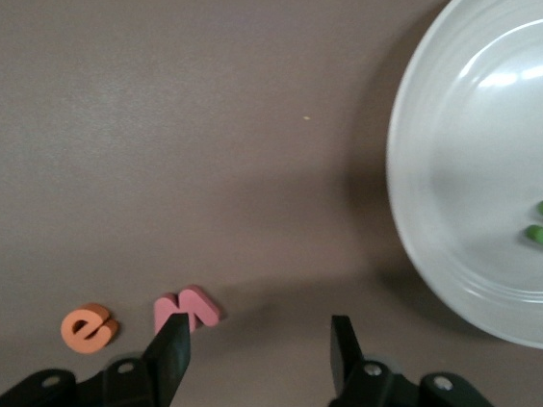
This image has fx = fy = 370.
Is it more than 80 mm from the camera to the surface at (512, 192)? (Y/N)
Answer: Y
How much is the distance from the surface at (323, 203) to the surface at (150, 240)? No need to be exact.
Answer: ~95 mm
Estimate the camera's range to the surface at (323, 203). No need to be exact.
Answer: ~199 mm
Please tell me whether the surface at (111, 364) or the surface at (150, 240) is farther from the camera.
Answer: the surface at (150, 240)
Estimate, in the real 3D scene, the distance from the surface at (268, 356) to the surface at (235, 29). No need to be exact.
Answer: ~179 mm
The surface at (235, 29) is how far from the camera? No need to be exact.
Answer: ~188 mm
